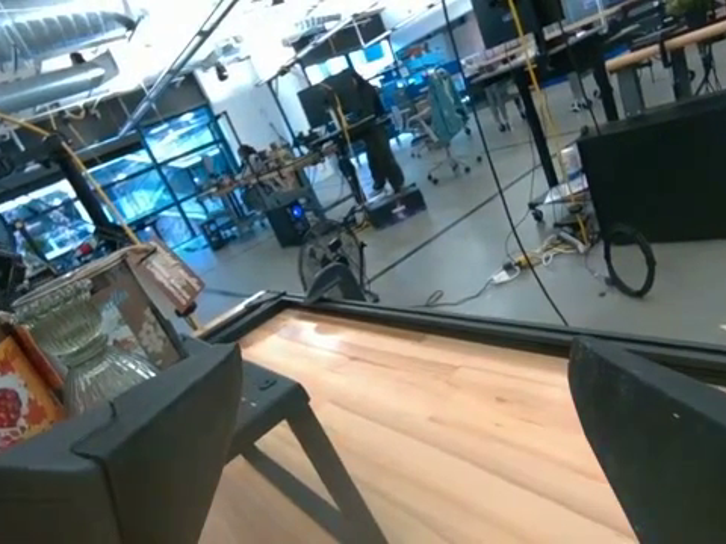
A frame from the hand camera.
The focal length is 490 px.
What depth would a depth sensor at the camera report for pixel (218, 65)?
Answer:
4.73m
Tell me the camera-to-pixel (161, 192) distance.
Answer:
4.91m
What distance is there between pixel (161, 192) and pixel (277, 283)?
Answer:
2.03m
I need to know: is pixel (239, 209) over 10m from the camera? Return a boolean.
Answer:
false
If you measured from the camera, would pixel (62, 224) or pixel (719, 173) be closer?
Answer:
pixel (719, 173)
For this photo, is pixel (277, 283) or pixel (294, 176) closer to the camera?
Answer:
pixel (277, 283)
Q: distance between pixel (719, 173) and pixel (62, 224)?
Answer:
4.75m
